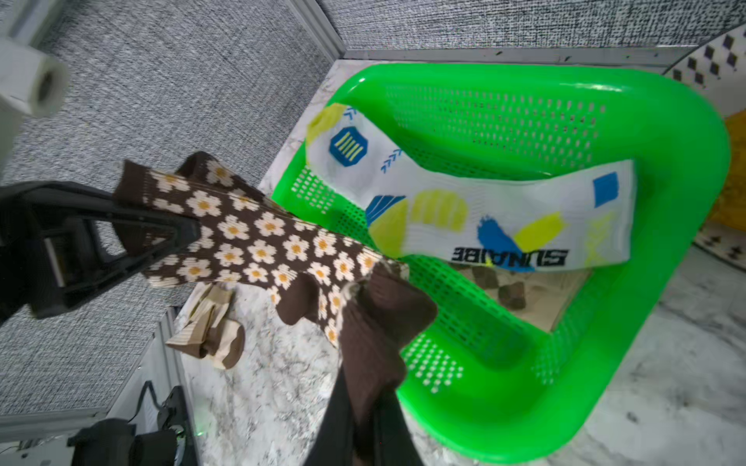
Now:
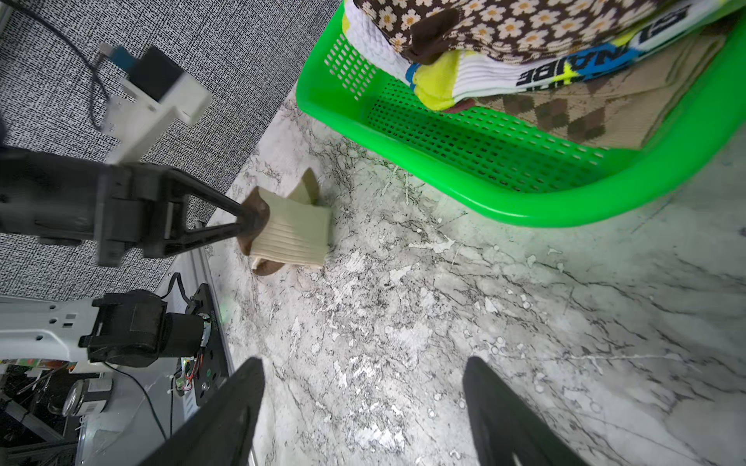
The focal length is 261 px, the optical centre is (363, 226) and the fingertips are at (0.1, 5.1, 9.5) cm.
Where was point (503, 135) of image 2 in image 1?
[449, 281]
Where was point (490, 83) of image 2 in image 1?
[432, 250]
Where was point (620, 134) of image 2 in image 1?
[536, 315]
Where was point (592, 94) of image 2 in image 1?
[512, 274]
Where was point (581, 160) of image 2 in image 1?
[510, 324]
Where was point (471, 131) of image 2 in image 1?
[423, 269]
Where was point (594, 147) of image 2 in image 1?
[518, 319]
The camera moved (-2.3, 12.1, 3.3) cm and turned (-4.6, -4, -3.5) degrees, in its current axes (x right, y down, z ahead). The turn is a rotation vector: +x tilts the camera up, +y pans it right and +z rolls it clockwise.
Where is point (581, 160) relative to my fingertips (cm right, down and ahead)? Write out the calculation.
Match in image 1: (510, 324)
Lens distortion: small, but non-square pixels can throw off triangulation
Depth by eye: about 20.5 cm
Right of the camera: about 17.2 cm
Down from the camera: about -4.8 cm
Offset = (right, down, depth) - fingertips = (17.2, -4.8, 20.5) - (0.1, 5.1, 9.5) = (17.1, -9.9, 11.0) cm
Would closing now pinch that exact spot? no
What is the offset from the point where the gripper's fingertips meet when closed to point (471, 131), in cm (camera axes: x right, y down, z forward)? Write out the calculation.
Match in image 1: (423, 269)
Lens distortion: small, but non-square pixels can throw off triangulation
Depth by eye: about 27.7 cm
Right of the camera: about 11.5 cm
Down from the camera: about -9.3 cm
Offset = (right, down, depth) - fingertips = (11.5, -9.3, 27.7) - (0.1, 5.1, 9.5) = (11.4, -14.4, 18.2) cm
Would closing now pinch that exact spot? no
